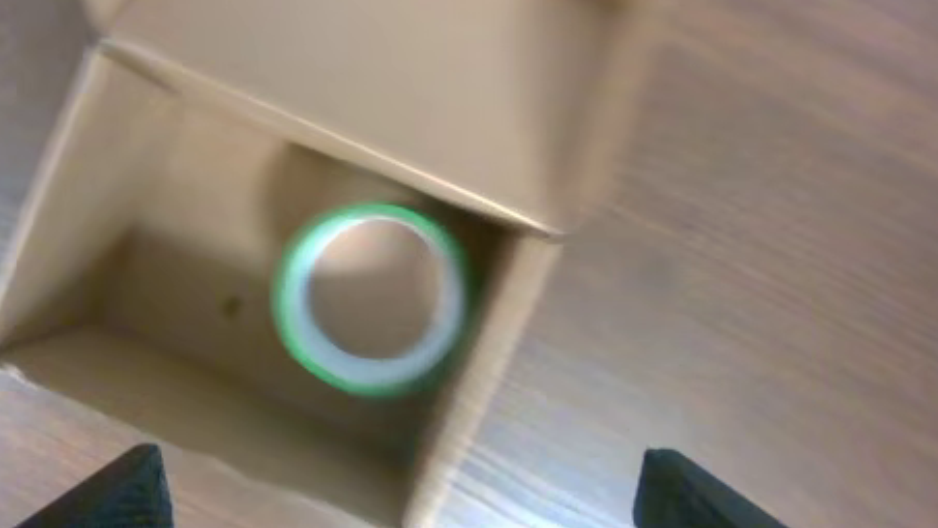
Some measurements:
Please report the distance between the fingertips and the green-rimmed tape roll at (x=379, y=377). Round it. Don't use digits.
twenty-five centimetres

